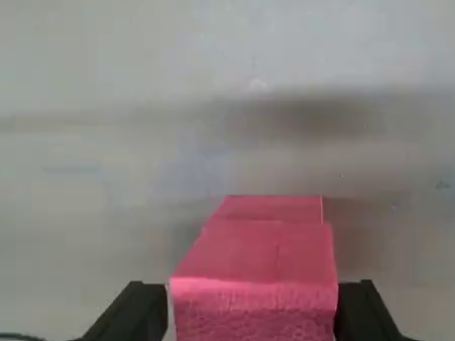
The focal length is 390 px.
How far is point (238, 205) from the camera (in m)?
0.233
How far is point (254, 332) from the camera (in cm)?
12.3
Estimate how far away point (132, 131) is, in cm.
25.3
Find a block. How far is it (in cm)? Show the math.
Location: (252, 289)
Endpoints: (174, 312), (334, 312)
Size in the image = 334 - 174 = 160 px
Real size ≈ 5.1 cm
Depth = focal length × real size / size in the image = 390 × 5.1 / 160 = 12.4 cm
